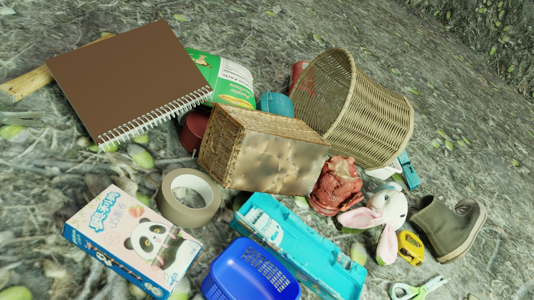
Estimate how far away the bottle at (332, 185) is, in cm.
70.6
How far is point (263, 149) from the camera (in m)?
0.59
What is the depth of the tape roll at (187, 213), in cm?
58.6
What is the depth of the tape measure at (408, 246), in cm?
75.5
